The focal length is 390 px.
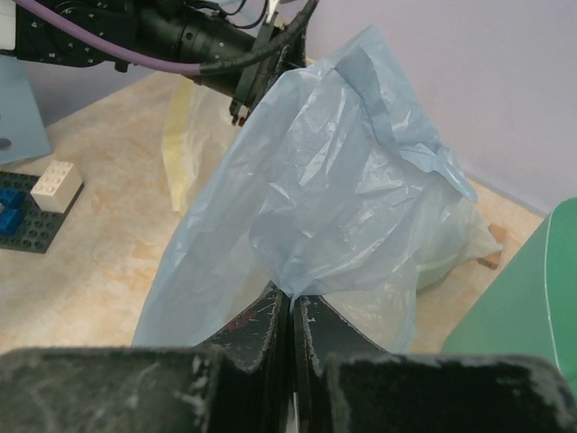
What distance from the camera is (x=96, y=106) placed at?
729mm

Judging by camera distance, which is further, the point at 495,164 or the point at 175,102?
the point at 495,164

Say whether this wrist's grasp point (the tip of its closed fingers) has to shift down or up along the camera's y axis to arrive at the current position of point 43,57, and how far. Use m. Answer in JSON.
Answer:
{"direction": "up", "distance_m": 0.133}

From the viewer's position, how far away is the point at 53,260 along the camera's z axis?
0.53 m

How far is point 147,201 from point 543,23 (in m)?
0.61

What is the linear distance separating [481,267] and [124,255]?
1.680ft

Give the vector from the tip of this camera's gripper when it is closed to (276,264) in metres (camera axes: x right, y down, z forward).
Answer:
(-0.005, -0.007, -0.031)

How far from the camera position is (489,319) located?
0.33m

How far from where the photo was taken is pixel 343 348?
0.07 m

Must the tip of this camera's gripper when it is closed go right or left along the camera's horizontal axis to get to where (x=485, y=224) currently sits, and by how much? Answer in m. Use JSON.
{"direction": "right", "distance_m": 0.289}

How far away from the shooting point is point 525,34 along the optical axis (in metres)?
0.53

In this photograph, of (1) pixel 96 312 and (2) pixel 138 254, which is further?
(2) pixel 138 254

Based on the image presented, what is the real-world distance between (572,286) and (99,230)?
1.927 feet

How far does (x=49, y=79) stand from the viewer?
69.6 centimetres

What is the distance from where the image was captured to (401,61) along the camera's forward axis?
0.67 metres

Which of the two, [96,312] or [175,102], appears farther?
[175,102]

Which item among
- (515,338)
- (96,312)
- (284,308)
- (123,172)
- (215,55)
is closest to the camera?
(284,308)

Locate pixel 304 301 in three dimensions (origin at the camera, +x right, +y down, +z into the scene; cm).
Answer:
(0.4, 2.3, 10.5)

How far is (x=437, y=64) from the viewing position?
2.083ft

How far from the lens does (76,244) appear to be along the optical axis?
21.53 inches

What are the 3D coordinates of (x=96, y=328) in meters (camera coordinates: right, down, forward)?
(-0.232, 0.136, 0.477)

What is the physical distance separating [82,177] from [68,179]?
0.185 ft

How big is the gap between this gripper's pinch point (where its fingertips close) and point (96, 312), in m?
0.43

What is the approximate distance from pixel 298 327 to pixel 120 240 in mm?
522

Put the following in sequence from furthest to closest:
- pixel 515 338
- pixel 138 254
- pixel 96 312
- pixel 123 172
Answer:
1. pixel 123 172
2. pixel 138 254
3. pixel 96 312
4. pixel 515 338

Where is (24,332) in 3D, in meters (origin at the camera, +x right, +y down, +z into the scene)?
(-0.313, 0.138, 0.468)

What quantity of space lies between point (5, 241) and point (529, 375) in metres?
0.64
